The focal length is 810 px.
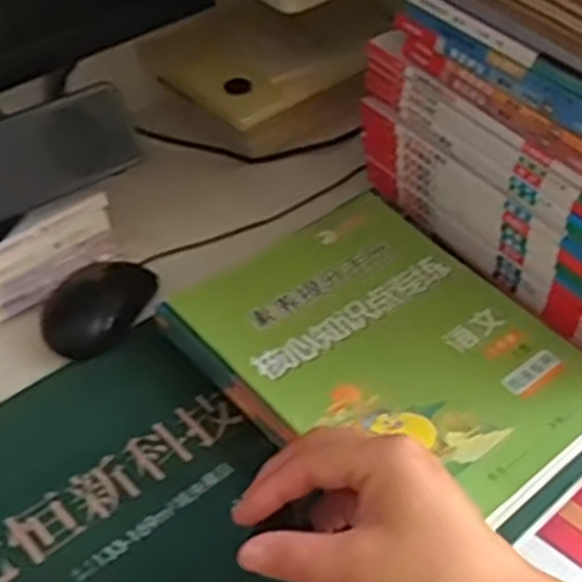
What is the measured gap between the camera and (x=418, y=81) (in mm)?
573

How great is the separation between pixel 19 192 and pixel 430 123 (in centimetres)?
27.8

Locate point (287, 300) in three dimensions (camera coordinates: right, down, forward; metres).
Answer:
(-0.001, 0.007, 0.568)

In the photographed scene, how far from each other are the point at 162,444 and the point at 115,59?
365mm

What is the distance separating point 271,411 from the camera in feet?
1.63

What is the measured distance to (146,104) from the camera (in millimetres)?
755

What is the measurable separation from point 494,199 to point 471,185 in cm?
2.1

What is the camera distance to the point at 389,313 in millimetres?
553

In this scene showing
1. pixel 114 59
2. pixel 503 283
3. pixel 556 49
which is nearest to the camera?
pixel 556 49

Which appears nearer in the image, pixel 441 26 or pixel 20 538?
pixel 20 538

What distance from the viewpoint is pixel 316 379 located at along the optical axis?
515 mm

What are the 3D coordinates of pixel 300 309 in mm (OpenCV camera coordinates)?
(7, 13, 561)

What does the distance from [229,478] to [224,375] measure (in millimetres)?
66

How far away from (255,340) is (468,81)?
0.22m

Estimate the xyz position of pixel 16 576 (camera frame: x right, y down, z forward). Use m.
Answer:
(-0.151, 0.160, 0.468)

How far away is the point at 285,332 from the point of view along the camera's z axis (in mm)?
546

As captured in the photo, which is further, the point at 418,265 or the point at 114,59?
the point at 114,59

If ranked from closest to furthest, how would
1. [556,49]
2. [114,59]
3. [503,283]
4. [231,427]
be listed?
1. [556,49]
2. [231,427]
3. [503,283]
4. [114,59]

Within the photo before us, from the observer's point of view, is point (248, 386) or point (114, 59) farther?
point (114, 59)

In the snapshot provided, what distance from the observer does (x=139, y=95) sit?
75.1cm

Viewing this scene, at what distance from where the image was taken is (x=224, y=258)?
716 millimetres

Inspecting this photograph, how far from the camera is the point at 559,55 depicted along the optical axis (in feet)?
1.57

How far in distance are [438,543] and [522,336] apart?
239mm
